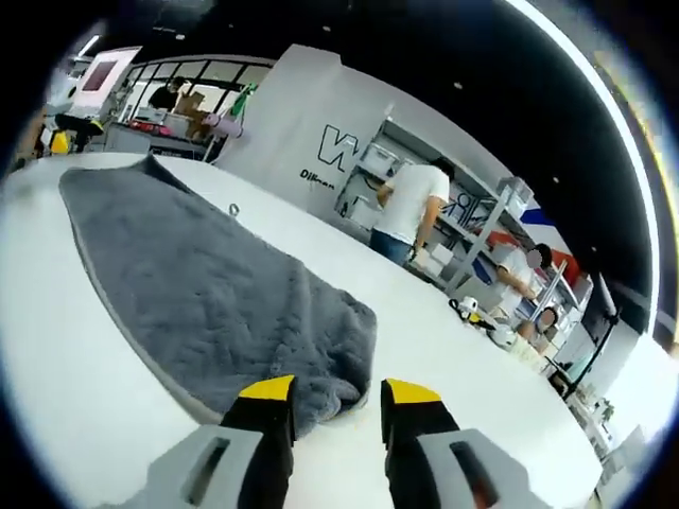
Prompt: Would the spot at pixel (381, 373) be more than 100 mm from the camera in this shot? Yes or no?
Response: Yes.

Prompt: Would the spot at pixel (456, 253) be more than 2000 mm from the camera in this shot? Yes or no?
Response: Yes.

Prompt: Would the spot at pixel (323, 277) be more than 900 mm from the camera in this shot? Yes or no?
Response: No.

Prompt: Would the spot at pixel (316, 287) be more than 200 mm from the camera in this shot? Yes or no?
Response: Yes.

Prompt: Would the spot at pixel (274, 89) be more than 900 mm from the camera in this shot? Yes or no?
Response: Yes.

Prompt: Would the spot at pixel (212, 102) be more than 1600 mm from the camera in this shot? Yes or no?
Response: Yes.

